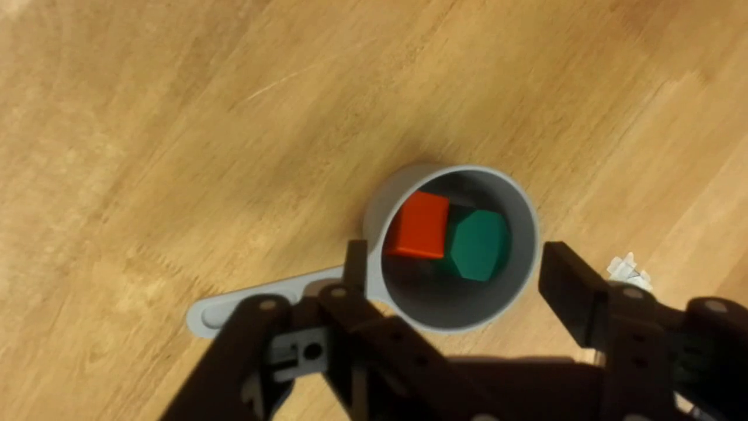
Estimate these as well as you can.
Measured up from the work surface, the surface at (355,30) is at 0 cm.
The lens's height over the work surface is 24 cm.
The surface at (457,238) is 4 cm above the work surface.
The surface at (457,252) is 4 cm above the work surface.
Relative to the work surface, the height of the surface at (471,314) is 5 cm.
